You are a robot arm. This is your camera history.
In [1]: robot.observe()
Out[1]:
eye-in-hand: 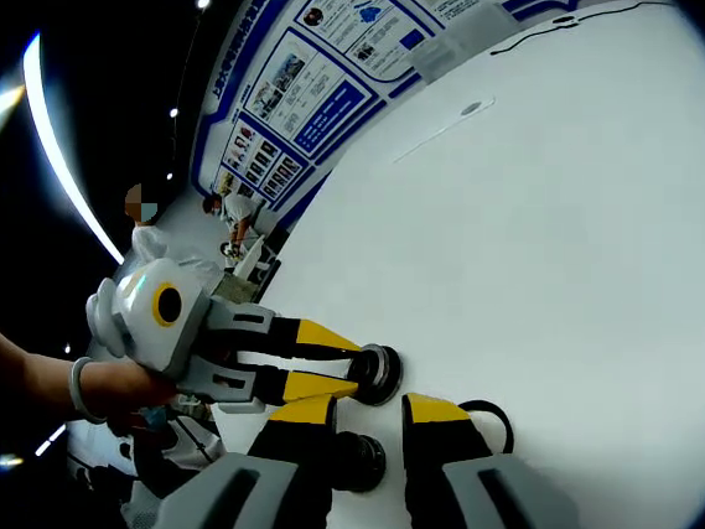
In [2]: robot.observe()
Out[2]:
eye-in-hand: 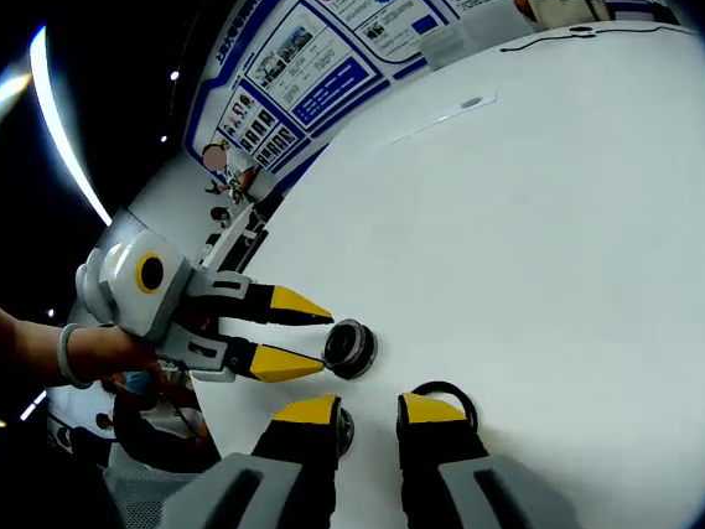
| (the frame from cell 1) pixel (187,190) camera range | 4.04 m |
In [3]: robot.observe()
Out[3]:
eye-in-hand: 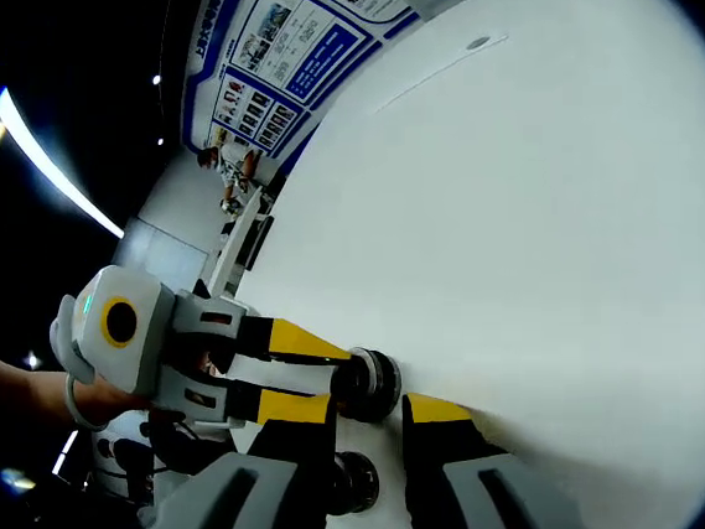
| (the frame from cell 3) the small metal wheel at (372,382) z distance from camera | 0.12 m |
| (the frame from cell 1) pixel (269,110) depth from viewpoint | 2.33 m |
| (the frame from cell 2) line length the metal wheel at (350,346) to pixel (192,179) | 4.87 m |
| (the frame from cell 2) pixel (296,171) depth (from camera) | 3.29 m |
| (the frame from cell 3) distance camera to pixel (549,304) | 0.09 m |
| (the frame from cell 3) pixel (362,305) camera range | 0.19 m |
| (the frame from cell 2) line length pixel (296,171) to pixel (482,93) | 3.24 m |
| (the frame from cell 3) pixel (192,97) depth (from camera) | 2.46 m |
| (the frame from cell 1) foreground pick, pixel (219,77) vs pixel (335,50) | pixel (335,50) |
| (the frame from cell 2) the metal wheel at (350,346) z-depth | 0.18 m |
